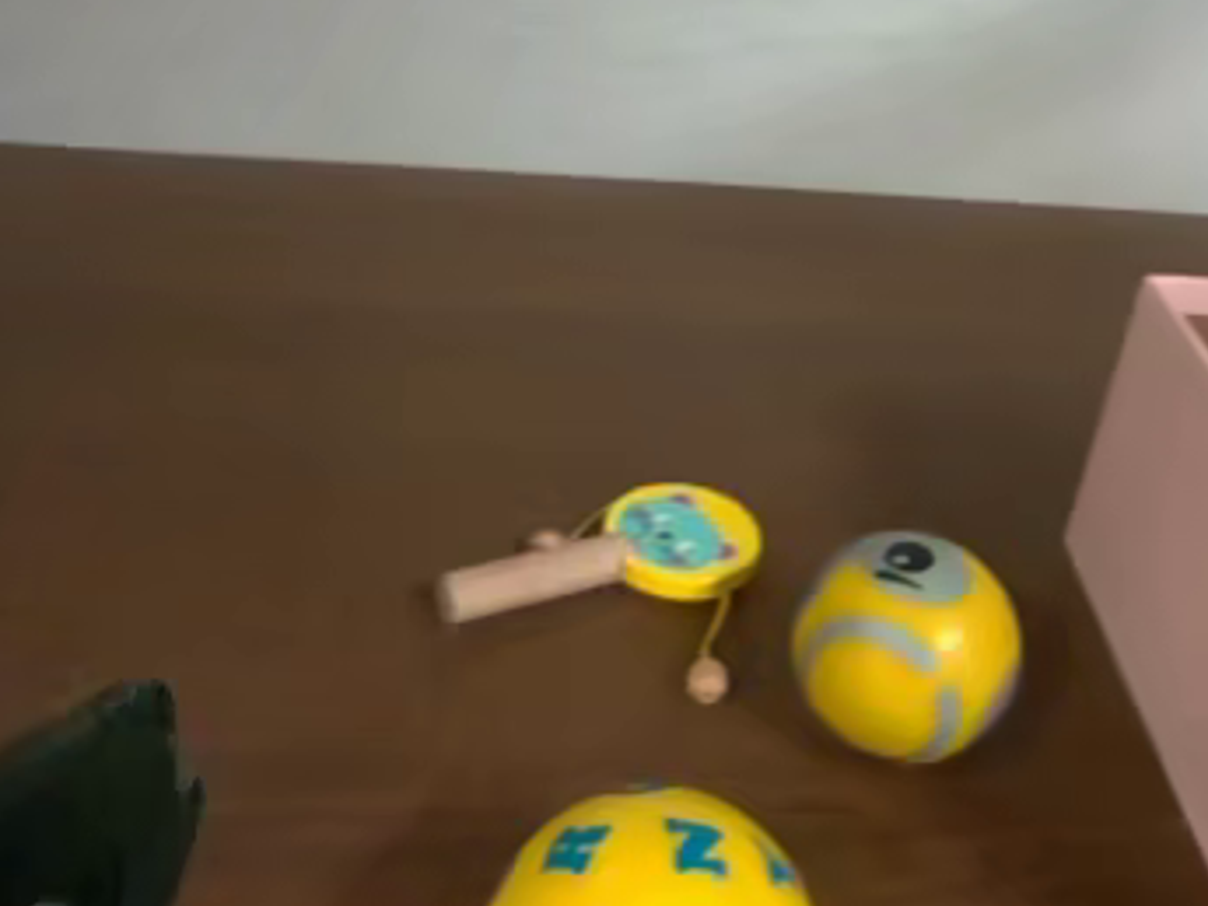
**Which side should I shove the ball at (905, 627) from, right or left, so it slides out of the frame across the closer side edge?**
left

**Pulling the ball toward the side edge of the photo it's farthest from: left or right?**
left

